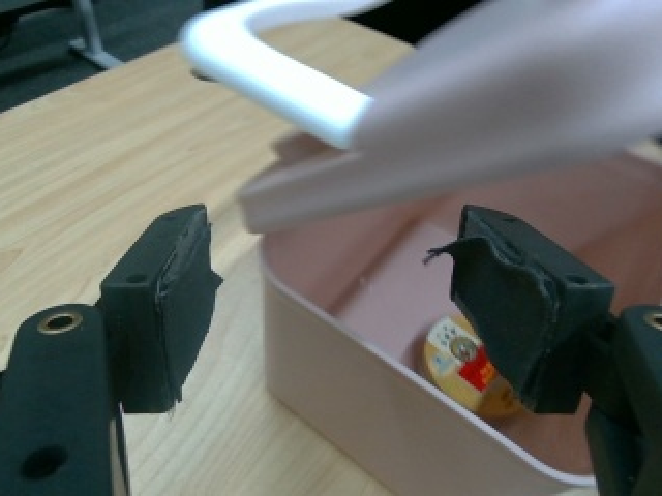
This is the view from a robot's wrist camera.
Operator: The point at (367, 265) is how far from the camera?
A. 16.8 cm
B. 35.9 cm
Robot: B
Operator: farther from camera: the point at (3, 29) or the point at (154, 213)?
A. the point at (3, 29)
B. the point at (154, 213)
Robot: A
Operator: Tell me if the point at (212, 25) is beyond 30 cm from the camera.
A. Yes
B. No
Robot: B
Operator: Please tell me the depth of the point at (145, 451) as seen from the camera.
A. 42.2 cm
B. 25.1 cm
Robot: B
